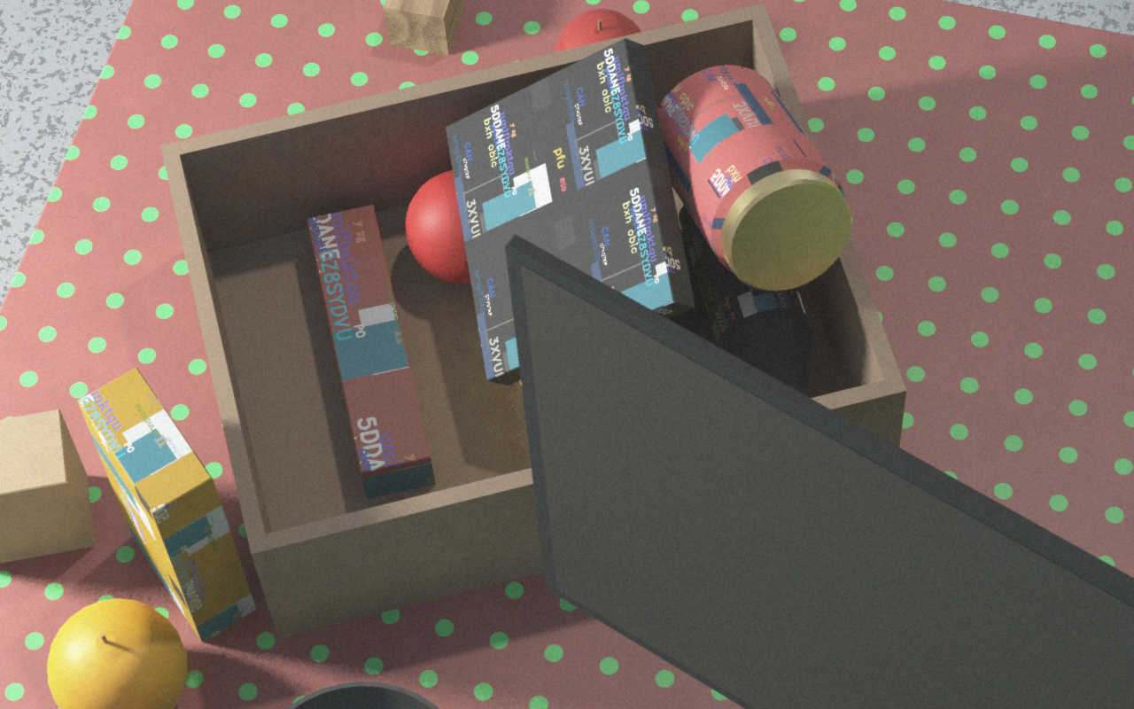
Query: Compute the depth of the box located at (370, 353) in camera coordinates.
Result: 1.78 m
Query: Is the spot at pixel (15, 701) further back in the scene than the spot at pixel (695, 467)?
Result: yes
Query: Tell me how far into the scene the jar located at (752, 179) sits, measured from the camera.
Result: 1.64 m
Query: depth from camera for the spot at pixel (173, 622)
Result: 1.73 m
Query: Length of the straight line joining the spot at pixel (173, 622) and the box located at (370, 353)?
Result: 0.21 m
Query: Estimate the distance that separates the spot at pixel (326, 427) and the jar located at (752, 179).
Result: 0.34 m
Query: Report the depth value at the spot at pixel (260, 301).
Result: 1.85 m
